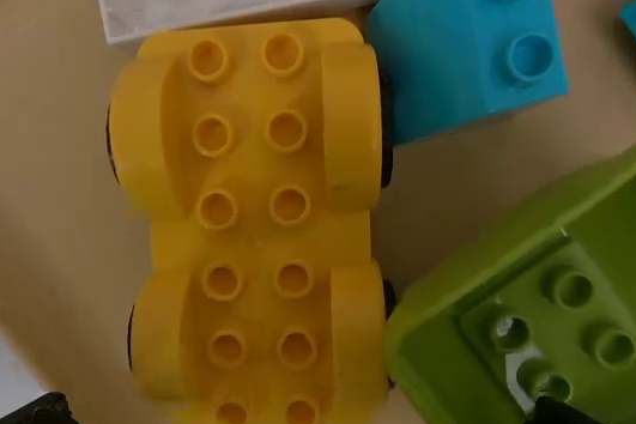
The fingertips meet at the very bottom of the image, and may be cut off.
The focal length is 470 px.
> How far must the fingertips go to be at the wooden tray near (11, 201)? Measure in millimeters.
103
